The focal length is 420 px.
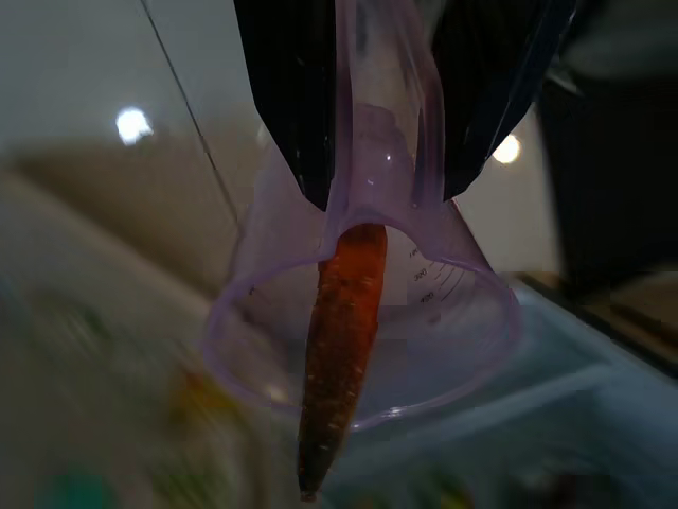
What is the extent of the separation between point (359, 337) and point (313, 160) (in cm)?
4.6

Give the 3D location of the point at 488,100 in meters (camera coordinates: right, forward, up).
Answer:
(0.027, 0.075, 0.029)

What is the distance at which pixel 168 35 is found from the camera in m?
0.60

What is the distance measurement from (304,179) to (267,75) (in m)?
0.02

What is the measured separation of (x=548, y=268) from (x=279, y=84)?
955 mm

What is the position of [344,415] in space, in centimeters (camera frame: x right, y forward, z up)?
(0.1, 11.2, -4.1)

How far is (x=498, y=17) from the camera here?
2.62 inches

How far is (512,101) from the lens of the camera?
0.07 metres

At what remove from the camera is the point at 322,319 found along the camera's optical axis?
0.10m

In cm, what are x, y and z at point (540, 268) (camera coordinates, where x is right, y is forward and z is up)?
(43.4, 90.2, -1.5)

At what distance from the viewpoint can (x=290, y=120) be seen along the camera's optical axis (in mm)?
74

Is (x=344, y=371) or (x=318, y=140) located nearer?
(x=318, y=140)

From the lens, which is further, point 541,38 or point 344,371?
point 344,371

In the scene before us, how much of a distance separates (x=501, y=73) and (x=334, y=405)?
3.33 inches

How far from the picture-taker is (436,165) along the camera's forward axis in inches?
3.63

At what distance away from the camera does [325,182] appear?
8.7cm

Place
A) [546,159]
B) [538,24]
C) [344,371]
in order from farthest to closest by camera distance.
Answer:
[546,159], [344,371], [538,24]

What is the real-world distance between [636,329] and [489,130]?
1120 mm

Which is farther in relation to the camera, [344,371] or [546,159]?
[546,159]

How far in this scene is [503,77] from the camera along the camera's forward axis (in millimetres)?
71

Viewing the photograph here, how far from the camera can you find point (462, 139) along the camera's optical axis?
0.08m

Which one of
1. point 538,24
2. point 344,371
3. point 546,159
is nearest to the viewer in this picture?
point 538,24
